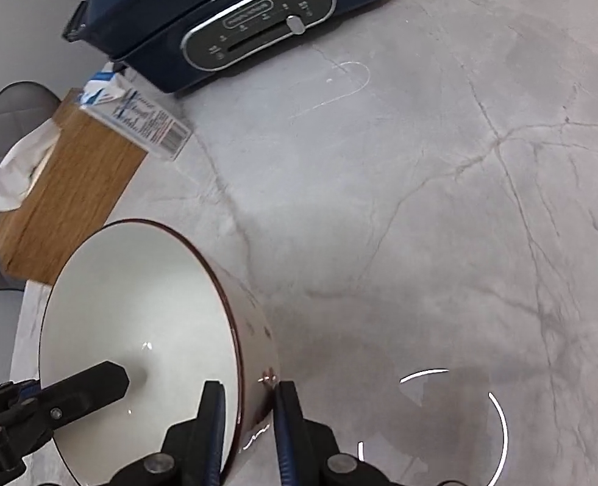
The camera's distance to point (170, 331) comes out to 17.0 cm.
From the lens, point (200, 351) is about 16.6 cm away.
Of point (350, 410) and point (288, 189), the camera is farther from point (288, 189).
The Euclidean distance from point (396, 311) to point (200, 351) measures 12.5 cm.
The straight-line distance between point (170, 331) and point (288, 189) is 16.1 cm.
In the real scene, point (350, 410) and point (19, 222) are separated by 37.4 cm, point to point.
